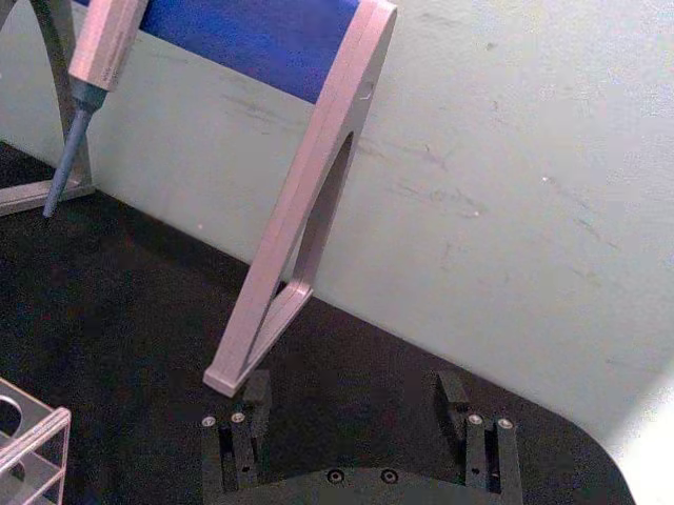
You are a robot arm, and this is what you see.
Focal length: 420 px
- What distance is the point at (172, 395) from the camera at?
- 0.287 m
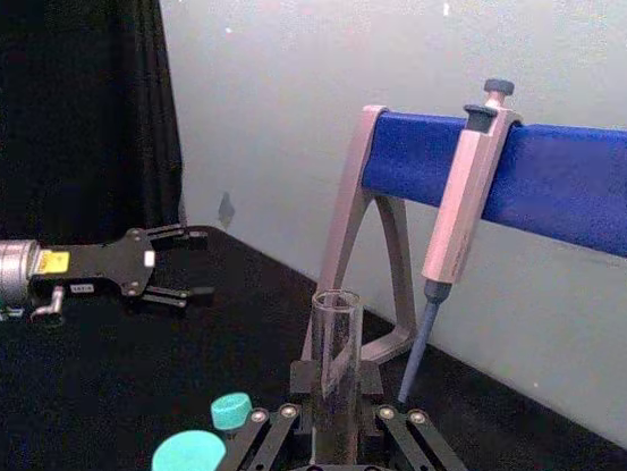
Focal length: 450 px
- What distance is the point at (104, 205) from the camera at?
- 0.972 m
